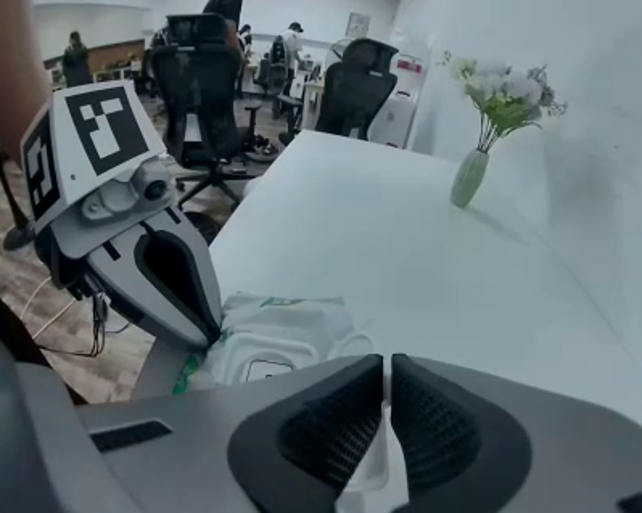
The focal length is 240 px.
(1) What is the distance between the camera and the spot at (517,221) in mm?
Solution: 490
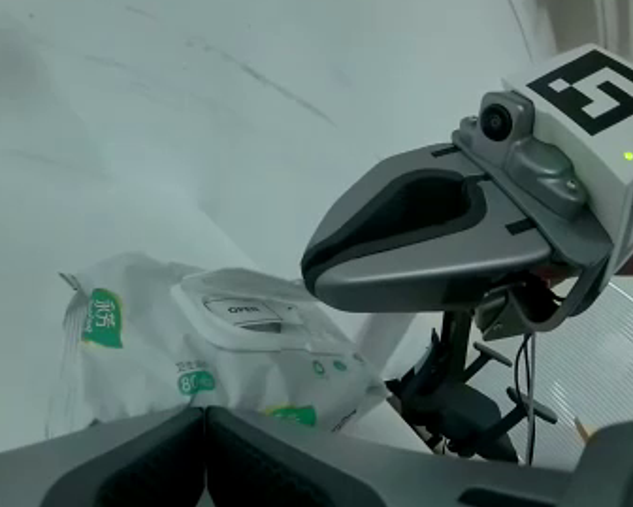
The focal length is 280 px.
(2) What is the distance between the camera and the spot at (228,398) in mm?
Solution: 111
